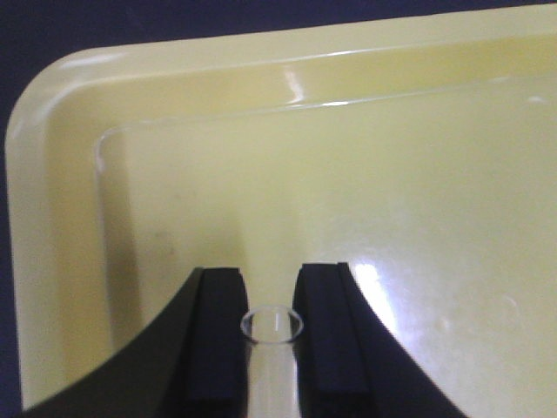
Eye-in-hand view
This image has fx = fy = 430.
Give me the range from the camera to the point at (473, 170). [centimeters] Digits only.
22
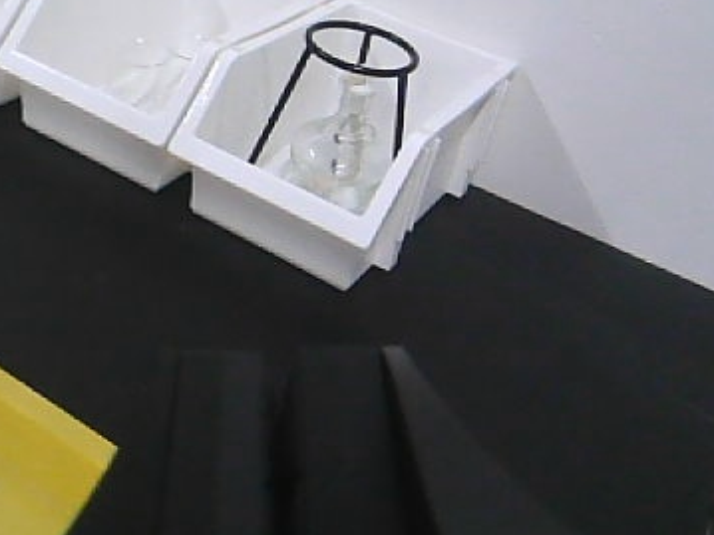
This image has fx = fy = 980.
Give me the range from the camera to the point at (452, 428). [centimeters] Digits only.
10
